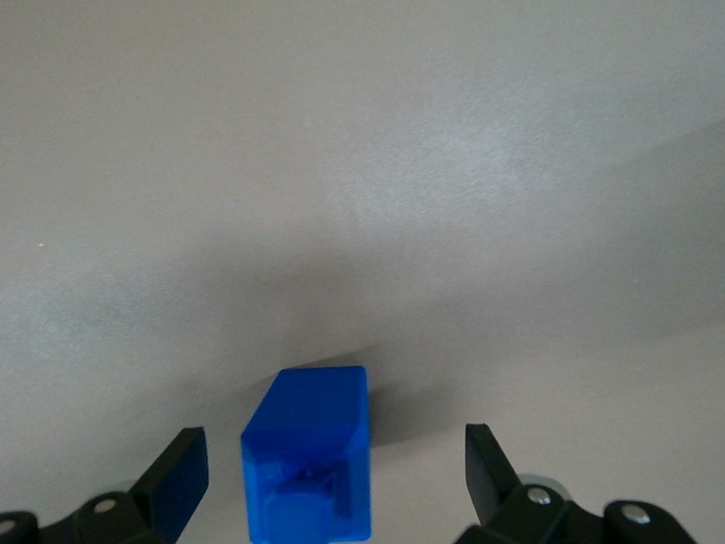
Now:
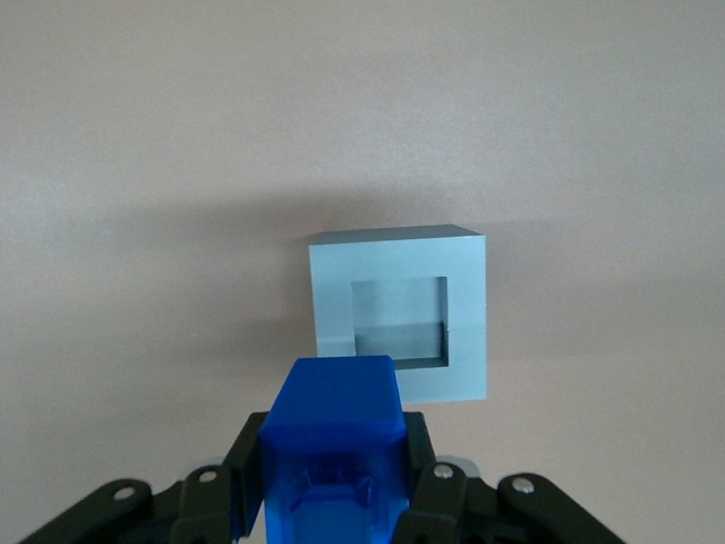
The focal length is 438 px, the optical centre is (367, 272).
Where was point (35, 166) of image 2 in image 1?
[399, 104]
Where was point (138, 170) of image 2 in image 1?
[537, 76]
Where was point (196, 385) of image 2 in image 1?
[651, 360]
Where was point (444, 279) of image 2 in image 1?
out of view
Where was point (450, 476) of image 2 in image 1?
on the gripper
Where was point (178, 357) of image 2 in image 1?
[622, 326]
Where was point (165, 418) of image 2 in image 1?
[613, 418]
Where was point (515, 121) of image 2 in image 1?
out of view
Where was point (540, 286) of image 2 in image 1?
out of view
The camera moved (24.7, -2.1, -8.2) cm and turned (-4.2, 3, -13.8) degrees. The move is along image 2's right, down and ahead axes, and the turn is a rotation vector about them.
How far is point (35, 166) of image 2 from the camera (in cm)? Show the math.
Same point in image 1: (399, 104)
Lens distortion: small
Corrected for the turn = (399, 104) rotated by (4.2, -3, 13.8) degrees = (421, 77)
Shift in x = 421 − 35 = 386 px
Pixels from centre = 421 − 367 = 54 px
Depth = (focal length × move right − pixels from centre × move ahead) / shift = (438 × 24.7 − 54 × (-8.2)) / 386 = (10818.6 − (-442.8)) / 386 = 11261.4 / 386 = 29.2 cm
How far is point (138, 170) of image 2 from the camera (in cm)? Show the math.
Same point in image 1: (537, 76)
Lens distortion: small
Corrected for the turn = (537, 76) rotated by (4.2, -3, 13.8) degrees = (562, 86)
Shift in x = 562 − 138 = 424 px
Pixels from centre = 562 − 367 = 195 px
Depth = (focal length × move right − pixels from centre × move ahead) / shift = (438 × 24.7 − 195 × (-8.2)) / 424 = (10818.6 − (-1599)) / 424 = 12417.6 / 424 = 29.3 cm
